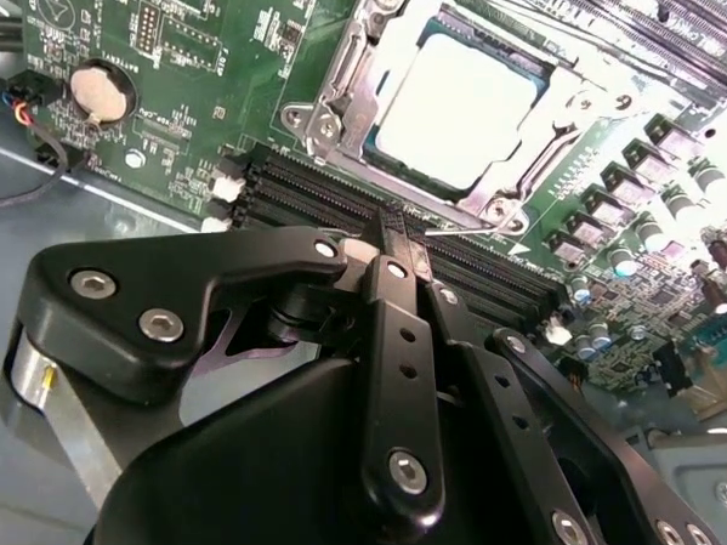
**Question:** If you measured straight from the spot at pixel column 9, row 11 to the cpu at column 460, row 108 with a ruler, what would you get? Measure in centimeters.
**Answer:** 16.6cm

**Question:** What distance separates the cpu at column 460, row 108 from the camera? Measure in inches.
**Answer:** 6.1in

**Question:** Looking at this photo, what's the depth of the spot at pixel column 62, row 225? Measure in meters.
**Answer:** 0.177m

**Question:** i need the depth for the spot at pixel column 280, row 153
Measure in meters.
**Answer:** 0.181m

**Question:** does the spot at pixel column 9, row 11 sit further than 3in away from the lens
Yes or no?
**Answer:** yes

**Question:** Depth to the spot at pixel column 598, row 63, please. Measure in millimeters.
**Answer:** 146mm

